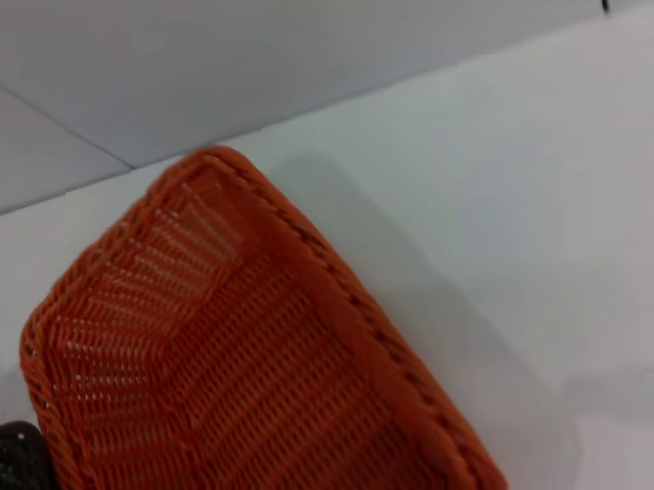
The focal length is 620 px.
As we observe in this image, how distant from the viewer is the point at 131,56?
1.343 feet

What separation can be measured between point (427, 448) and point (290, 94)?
0.266 m

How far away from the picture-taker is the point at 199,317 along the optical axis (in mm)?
440

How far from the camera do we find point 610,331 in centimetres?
32.6

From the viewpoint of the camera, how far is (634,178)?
1.143ft

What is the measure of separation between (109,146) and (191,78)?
0.122 m

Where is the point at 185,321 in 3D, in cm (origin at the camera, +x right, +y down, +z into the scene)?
(-10.6, 5.3, 44.2)

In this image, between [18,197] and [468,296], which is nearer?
[468,296]

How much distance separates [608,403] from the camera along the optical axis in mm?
315

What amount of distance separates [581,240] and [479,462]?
0.148m

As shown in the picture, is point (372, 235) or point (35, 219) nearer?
point (372, 235)

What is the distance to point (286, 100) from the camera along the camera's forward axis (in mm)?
460

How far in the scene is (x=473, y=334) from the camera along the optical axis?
358 millimetres

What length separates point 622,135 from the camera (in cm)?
36.0

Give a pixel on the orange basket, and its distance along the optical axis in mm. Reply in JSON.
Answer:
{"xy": [257, 357], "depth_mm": 405}

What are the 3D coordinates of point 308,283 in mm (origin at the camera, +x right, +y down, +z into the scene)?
(-16, 23, 386)

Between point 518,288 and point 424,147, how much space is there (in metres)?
0.119
